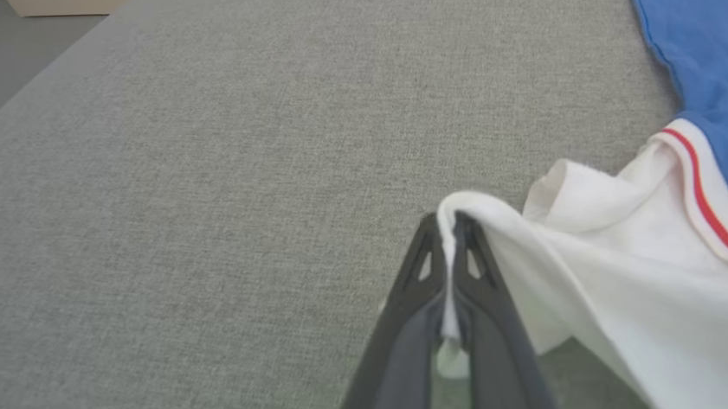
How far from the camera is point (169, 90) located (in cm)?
23.6

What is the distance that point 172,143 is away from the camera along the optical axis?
0.681 ft

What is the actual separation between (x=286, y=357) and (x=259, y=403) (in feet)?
0.049

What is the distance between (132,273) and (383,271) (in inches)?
3.75

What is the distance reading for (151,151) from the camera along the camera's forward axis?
0.208 meters

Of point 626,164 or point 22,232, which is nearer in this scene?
point 626,164

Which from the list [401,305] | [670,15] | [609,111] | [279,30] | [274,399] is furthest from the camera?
[279,30]

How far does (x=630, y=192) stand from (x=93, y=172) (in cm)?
22.4

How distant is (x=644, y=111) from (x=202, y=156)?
0.631ft

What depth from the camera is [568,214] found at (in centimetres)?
12.1

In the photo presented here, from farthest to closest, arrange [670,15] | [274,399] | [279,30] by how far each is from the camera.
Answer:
[279,30], [670,15], [274,399]

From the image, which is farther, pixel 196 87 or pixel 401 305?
pixel 196 87

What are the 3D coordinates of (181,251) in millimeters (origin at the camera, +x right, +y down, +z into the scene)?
(-68, 17, 170)

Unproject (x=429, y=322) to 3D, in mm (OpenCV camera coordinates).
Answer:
(12, 21, 76)

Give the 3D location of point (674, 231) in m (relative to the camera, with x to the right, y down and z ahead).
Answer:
(0.099, 0.009, 0.121)

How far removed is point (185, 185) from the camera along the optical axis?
18.9 centimetres

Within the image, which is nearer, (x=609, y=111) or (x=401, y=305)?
(x=401, y=305)

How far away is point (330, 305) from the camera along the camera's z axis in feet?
0.476

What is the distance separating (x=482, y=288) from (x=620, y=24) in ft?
0.634

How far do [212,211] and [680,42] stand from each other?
0.736 feet

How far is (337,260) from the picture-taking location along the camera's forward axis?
0.502ft

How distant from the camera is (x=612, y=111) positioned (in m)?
0.163

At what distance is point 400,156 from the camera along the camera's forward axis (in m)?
0.173
